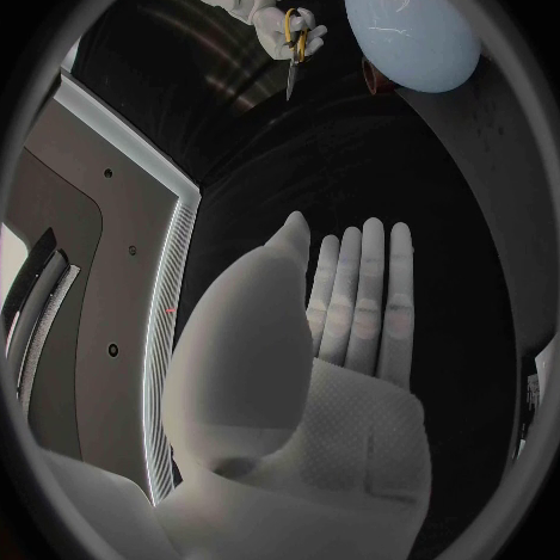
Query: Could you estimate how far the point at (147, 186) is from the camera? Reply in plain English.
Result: 1085 millimeters.
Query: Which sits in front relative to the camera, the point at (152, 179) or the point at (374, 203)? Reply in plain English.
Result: Pretty sure it's the point at (374, 203).
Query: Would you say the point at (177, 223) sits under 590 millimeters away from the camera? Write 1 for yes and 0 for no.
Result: 0
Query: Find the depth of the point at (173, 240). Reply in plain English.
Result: I'd say 1340 millimeters.
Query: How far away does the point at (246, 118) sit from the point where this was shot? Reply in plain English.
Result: Estimated at 1027 millimeters.
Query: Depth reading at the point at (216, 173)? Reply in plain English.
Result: Looks like 1447 millimeters.
